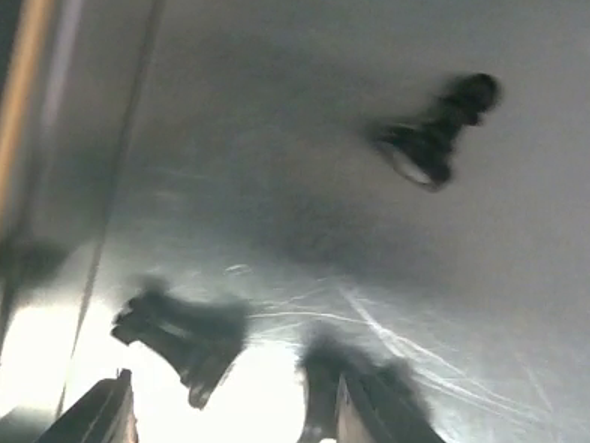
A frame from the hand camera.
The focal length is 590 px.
(1) How far is the surface at [84, 185] from where the picture was taken? Measure in centimetres. No need to be exact. Spell it out.
Solution: Eleven centimetres
(2) Depth reading at the surface at [497, 424]? Measure in centimetres. No need to be exact. Spell it out.
Solution: Fourteen centimetres
(3) Checking: how far is the surface at [279, 53] from my camera right now? Measure in centimetres. No need to be exact. Spell it out.
Solution: Thirteen centimetres
(4) Let me know the depth of the surface at [107, 331]. Measure in centimetres. No need to be exact. Spell it out.
Solution: Fourteen centimetres
(5) distance from camera to the surface at [512, 24]? Measure in centimetres. No need to be exact. Spell it out.
Solution: Twelve centimetres
(6) How far back from the lens is the surface at [209, 122]? Measure in centimetres. No need to be exact. Spell it out.
Solution: Thirteen centimetres
